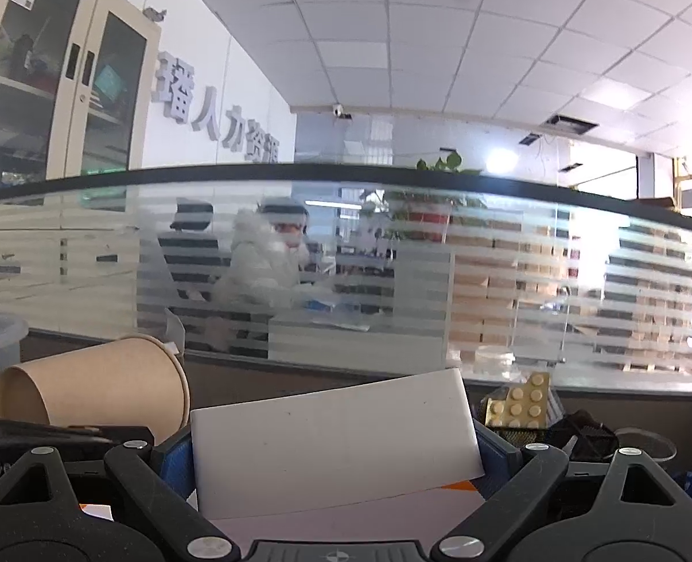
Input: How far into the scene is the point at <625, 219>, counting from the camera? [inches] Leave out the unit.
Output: 15.7
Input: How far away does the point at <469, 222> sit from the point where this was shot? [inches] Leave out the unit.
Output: 16.6
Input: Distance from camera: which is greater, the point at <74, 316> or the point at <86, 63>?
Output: point at <86, 63>
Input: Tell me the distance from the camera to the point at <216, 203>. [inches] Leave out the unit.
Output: 17.9
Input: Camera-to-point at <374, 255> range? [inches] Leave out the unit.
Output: 17.2
